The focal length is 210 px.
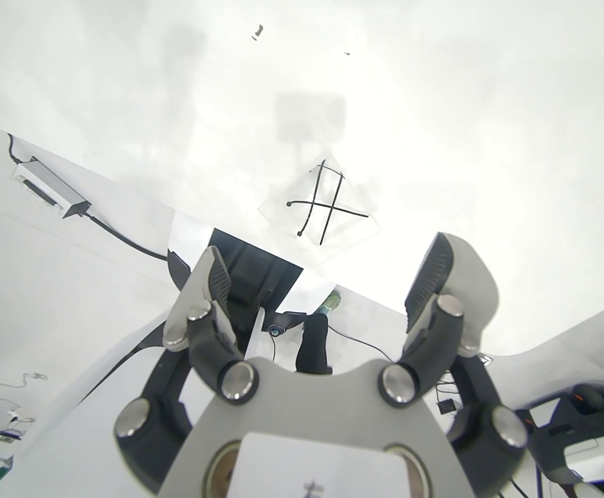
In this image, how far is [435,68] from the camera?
17.9 cm

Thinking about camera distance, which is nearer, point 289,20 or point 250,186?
point 289,20

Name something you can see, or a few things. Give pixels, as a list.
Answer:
- black zip ties (330, 205)

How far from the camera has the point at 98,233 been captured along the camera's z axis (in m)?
1.154

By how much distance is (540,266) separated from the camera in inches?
10.26

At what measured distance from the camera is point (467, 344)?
0.241 ft

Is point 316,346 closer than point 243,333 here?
No

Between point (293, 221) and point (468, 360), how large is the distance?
0.216 m

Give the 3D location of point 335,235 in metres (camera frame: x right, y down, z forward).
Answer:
(0.019, 0.004, 0.268)

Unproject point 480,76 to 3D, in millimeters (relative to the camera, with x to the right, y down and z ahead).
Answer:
(135, -132, 178)

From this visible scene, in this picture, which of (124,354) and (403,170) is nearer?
(403,170)

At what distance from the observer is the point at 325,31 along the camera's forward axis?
174mm

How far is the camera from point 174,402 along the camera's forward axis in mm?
70

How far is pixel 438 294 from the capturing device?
0.081m

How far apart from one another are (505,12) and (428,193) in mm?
145

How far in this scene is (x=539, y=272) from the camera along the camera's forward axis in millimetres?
265

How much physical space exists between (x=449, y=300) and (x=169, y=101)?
287 mm

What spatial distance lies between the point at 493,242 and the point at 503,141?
0.380 feet
